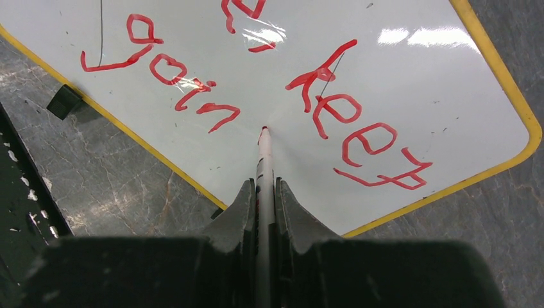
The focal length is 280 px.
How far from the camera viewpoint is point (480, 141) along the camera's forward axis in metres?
0.164

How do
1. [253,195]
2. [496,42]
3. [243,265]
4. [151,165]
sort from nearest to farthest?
[243,265]
[253,195]
[151,165]
[496,42]

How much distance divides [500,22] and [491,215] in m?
0.268

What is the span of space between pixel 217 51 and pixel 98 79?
0.091 metres

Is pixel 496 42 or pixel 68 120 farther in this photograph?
pixel 496 42

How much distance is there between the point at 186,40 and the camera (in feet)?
0.533

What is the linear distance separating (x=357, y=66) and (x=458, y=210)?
1.084ft

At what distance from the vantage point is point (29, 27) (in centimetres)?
17.5

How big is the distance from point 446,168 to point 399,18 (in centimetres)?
10.2

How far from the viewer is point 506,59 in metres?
0.377

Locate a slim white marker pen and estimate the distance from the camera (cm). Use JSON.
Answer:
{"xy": [264, 167], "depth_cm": 15.6}

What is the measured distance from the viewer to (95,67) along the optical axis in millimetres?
184

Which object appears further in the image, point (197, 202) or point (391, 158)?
point (197, 202)

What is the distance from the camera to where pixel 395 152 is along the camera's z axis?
17.9 cm

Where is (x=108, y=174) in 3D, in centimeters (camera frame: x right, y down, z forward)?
(-13.7, 1.6, 23.2)

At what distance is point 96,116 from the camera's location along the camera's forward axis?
0.225 metres

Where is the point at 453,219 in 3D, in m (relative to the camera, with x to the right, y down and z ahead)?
(0.249, 0.088, 0.375)

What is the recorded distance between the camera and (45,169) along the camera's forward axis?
217mm
